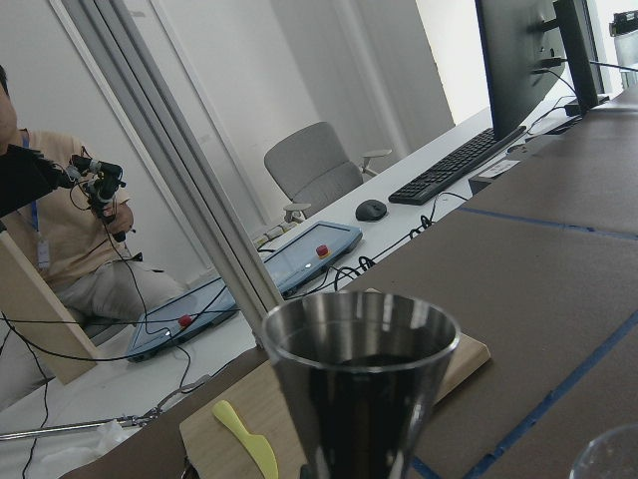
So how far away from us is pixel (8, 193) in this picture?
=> 105.1 centimetres
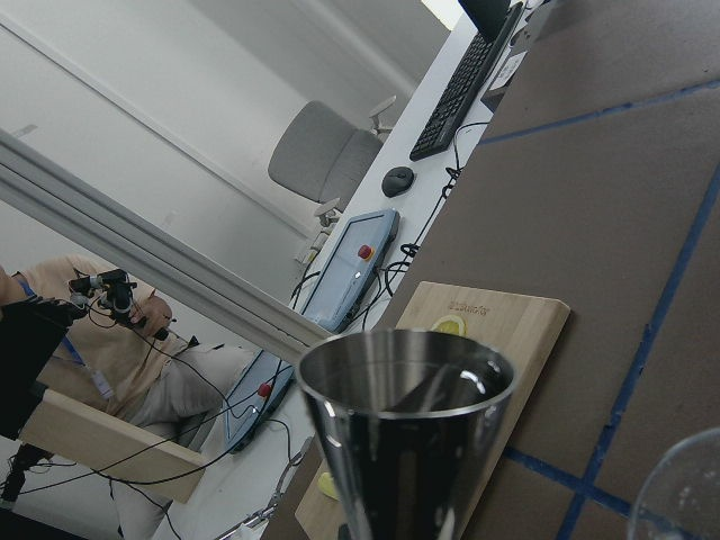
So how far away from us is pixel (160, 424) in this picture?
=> 162.5 centimetres
